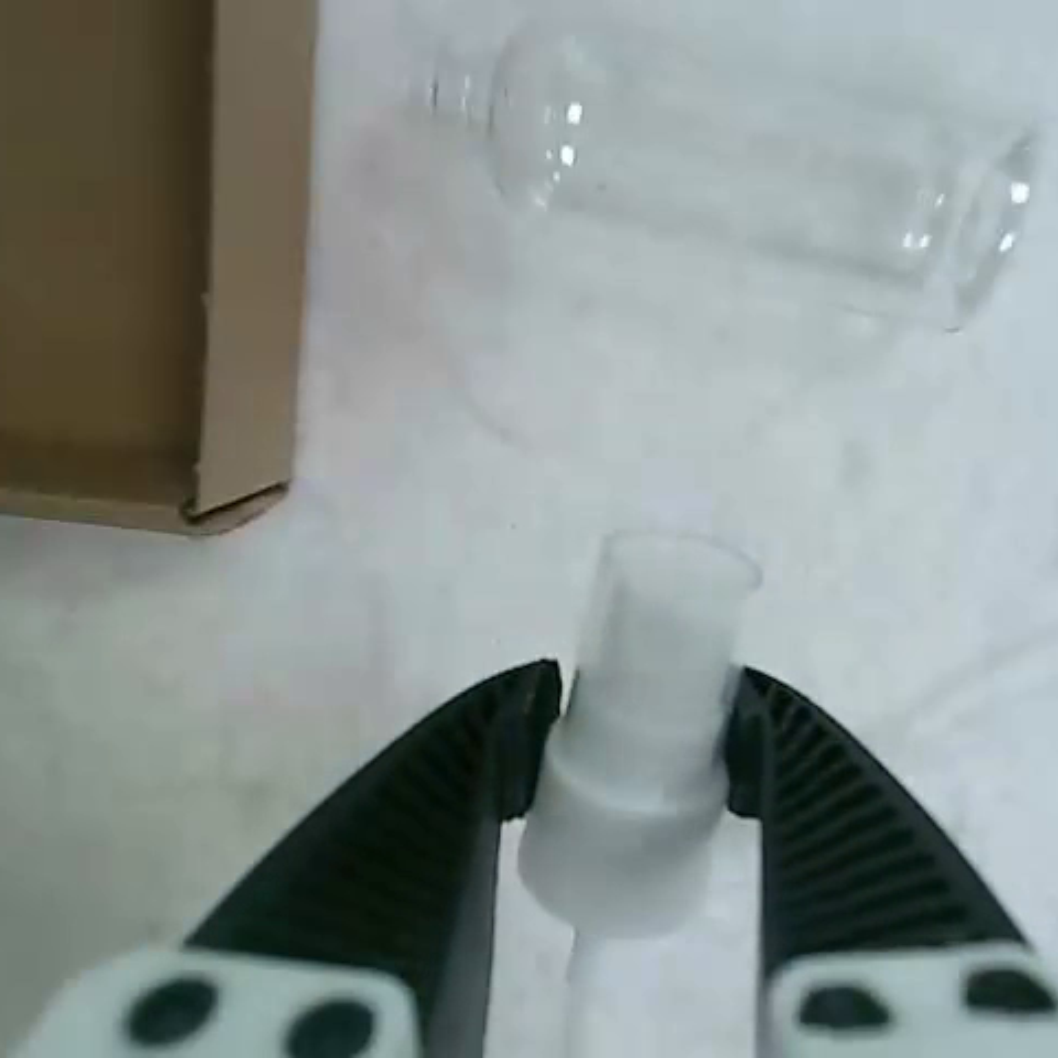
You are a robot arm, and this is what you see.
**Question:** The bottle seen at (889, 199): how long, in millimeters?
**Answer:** The maximum extent of the bottle seen at (889, 199) is roughly 128 millimeters.

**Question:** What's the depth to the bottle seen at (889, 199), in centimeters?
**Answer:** The camera sees the bottle seen at (889, 199) at a depth of 20.9 centimeters.

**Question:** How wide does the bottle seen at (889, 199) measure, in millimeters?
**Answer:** The span of the bottle seen at (889, 199) from edge to edge is 37 millimeters.

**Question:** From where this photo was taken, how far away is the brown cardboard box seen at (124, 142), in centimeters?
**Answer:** The brown cardboard box seen at (124, 142) has a depth from the camera of 20.6 centimeters.

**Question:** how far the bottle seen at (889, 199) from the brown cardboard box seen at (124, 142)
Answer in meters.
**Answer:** In the real scene, the bottle seen at (889, 199) and the brown cardboard box seen at (124, 142) are separated by 0.159 meters, point to point.

